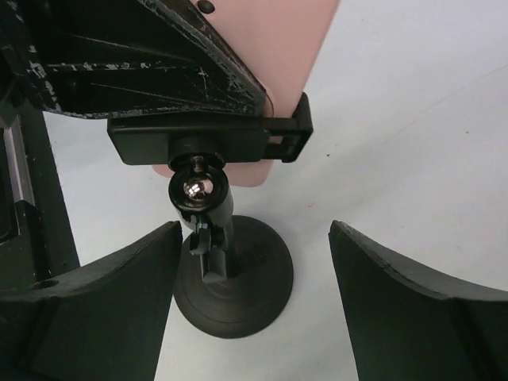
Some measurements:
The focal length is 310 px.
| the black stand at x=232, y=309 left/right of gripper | left |
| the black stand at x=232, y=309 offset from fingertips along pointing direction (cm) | 1.2 |
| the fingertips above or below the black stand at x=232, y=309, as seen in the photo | above |
